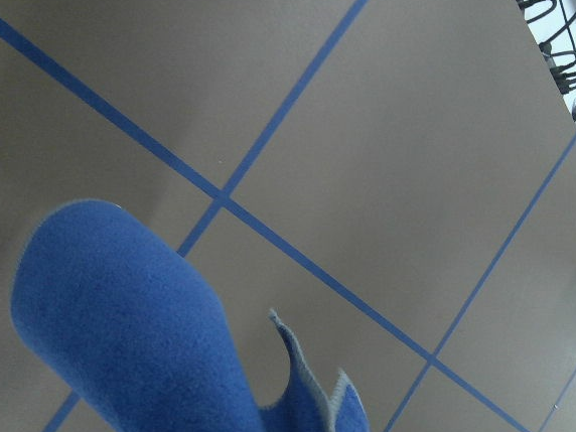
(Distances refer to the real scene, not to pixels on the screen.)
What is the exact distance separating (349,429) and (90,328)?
4.50 inches

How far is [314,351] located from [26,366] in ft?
0.93

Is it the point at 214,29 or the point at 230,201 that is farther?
the point at 230,201

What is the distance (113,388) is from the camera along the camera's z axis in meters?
0.19

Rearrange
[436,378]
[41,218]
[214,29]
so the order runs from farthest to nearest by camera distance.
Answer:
1. [436,378]
2. [214,29]
3. [41,218]

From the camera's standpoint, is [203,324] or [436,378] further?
[436,378]

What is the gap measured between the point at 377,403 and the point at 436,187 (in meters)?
0.29

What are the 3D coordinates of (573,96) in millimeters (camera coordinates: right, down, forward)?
(509, -214, 820)

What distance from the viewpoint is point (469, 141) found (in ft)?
1.87

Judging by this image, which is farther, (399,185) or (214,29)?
(399,185)

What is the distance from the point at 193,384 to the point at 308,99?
1.037 feet

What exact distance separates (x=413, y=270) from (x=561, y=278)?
35.2cm

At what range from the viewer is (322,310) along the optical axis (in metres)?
0.52

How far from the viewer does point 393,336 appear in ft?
1.93

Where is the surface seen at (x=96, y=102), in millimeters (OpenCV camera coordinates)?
(-143, -85, 353)

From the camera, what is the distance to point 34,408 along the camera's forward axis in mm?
389

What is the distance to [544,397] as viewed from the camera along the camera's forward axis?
839 millimetres

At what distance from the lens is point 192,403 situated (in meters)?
0.18

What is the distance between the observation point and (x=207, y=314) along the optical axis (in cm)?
21.8

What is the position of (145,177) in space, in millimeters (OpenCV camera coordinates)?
(-116, -31, 386)

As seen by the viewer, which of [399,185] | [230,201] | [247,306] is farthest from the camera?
[399,185]

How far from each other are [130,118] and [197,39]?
83mm

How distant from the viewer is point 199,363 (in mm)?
194
